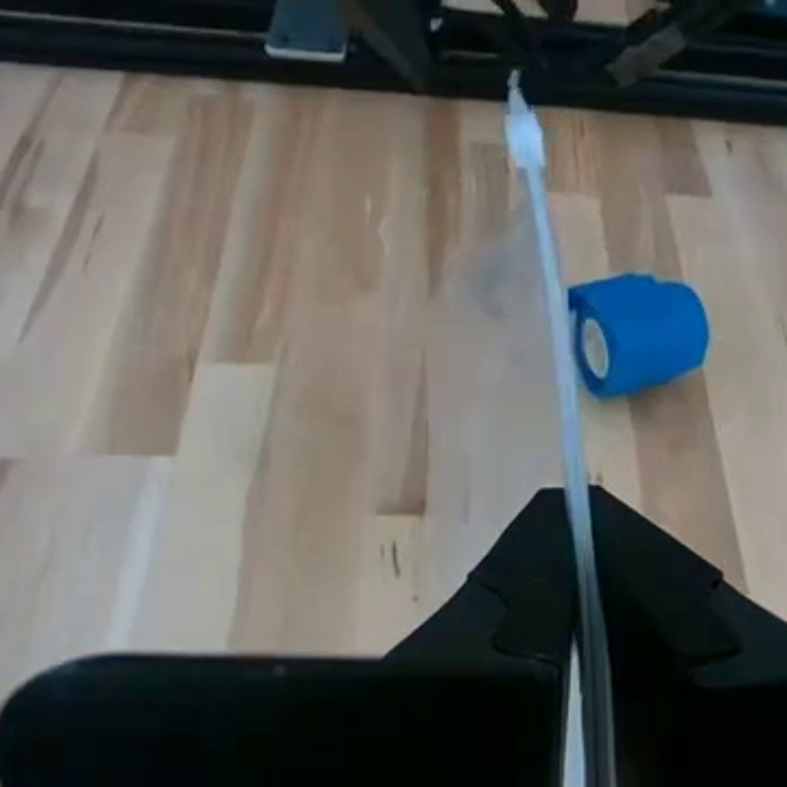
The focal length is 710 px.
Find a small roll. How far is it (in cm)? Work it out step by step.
Position in the image: (639, 313)
Endpoints: (625, 273), (653, 384)
Size in pixels = sqrt((653 - 625)^2 + (384 - 273)^2) = 114 px
Physical size ≈ 5.7 cm
Depth = focal length * physical size / size in pixels = 710 * 5.7 / 114 = 35.5 cm
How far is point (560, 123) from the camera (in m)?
0.48
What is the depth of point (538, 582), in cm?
7.3
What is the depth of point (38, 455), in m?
0.32
